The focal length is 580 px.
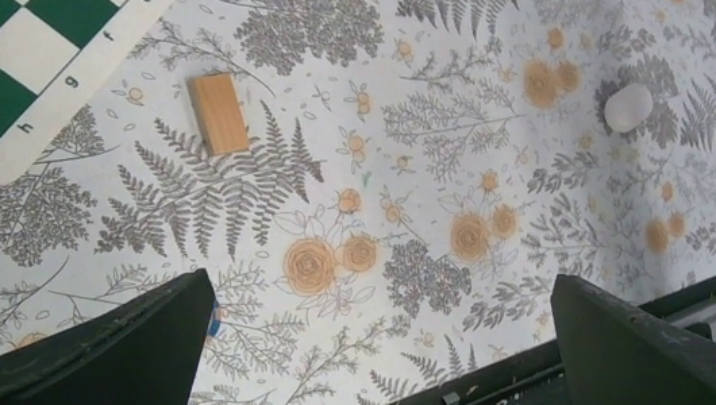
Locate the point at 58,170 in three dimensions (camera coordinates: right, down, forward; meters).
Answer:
(-0.172, -0.018, 0.343)

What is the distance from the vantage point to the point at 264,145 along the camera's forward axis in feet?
1.327

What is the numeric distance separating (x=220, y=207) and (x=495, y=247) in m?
0.238

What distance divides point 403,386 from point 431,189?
0.512 feet

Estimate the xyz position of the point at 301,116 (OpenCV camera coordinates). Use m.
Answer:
(-0.039, -0.061, 0.420)

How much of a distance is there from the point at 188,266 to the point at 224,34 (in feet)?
0.517

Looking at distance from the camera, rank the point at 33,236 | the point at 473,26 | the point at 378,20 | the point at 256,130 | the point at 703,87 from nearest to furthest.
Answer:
the point at 33,236 → the point at 256,130 → the point at 378,20 → the point at 473,26 → the point at 703,87

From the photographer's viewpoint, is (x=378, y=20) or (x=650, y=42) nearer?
(x=378, y=20)

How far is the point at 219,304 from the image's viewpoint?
378 millimetres

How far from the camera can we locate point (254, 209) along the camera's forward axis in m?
0.396

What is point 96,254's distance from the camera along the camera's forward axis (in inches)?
13.68

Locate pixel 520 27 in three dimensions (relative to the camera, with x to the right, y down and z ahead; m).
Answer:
(0.153, -0.164, 0.538)

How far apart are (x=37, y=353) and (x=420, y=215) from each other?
0.383m

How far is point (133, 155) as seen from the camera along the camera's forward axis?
1.190 feet

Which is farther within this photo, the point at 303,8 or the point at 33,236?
the point at 303,8

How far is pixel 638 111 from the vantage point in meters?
0.600

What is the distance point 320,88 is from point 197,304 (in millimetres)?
308

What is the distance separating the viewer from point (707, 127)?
676mm

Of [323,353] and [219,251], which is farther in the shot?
[323,353]

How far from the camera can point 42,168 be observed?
13.34 inches

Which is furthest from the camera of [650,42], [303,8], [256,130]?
[650,42]

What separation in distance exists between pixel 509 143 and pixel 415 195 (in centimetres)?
11.6

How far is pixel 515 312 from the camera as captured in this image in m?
0.500
